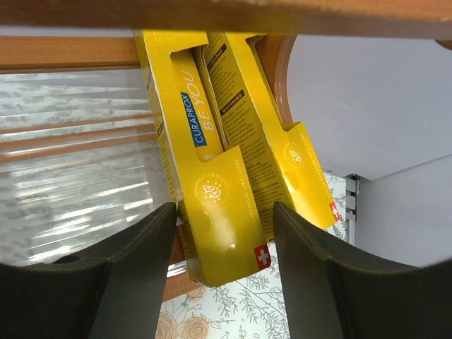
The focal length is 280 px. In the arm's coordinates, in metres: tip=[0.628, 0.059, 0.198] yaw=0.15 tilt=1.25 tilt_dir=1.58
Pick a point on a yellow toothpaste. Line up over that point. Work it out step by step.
Yellow toothpaste: at (212, 205)
Where the gripper would land: (223, 208)
Error right in the picture ≈ -0.013 m
Error up in the picture ≈ -0.004 m
Picture right, in the arm's axes = (cos(yaw), sin(yaw)) = (cos(0.15), sin(0.15)) = (0.989, 0.149)
Picture up, in the arm's axes = (-sin(yaw), cos(yaw)) = (-0.149, 0.989)
Move = error right · picture right + error up · picture up = -0.013 · (0.989, 0.149) + (-0.004) · (-0.149, 0.989) = (-0.012, -0.006) m
Goal = tip + move = (0.628, 0.059) + (-0.012, -0.006) = (0.616, 0.053) m
Length of the move = √((-0.012)² + (-0.006)²) = 0.013 m
Lined up to begin with (within 0.02 m)? 0.013 < 0.02, so yes
